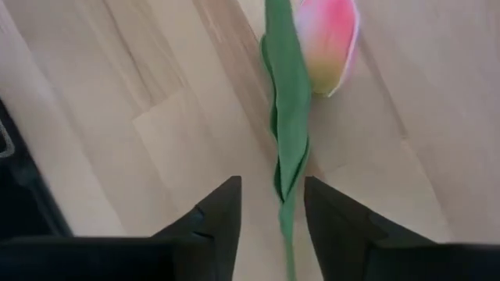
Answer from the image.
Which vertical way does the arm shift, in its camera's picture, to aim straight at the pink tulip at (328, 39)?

Up, in the camera frame.

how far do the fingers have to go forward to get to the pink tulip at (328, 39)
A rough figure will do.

2 centimetres or so.

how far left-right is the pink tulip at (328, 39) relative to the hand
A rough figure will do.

Approximately 2 centimetres right.

